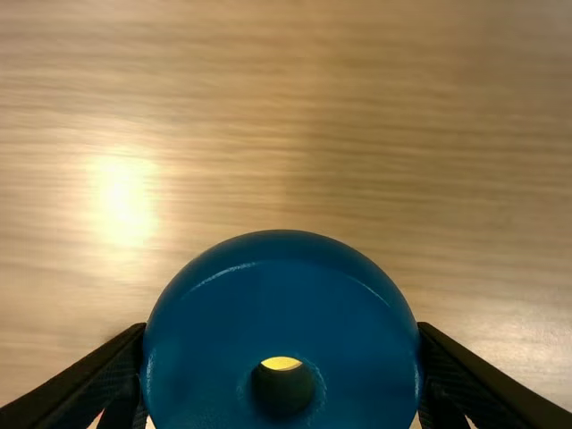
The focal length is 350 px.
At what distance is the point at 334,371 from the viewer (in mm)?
75

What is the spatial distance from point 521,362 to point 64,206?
0.255 meters

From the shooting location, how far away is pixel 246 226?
0.167 metres

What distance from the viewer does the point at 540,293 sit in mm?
178

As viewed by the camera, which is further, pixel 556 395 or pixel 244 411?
pixel 556 395

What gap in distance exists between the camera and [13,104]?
0.149m

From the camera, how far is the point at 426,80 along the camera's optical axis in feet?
0.472

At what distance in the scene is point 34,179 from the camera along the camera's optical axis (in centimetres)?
16.0

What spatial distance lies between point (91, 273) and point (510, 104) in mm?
212

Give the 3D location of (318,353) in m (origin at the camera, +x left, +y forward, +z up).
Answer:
(-0.008, 0.074, -0.029)

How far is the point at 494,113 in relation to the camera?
14.8cm

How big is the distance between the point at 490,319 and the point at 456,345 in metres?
0.133

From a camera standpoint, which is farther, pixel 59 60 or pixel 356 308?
pixel 59 60

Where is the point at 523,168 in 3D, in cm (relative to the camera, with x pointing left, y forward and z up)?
(-11.0, 15.6, 2.2)

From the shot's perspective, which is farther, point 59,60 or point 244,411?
point 59,60

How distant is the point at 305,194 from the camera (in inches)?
6.35

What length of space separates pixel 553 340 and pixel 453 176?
4.52 inches
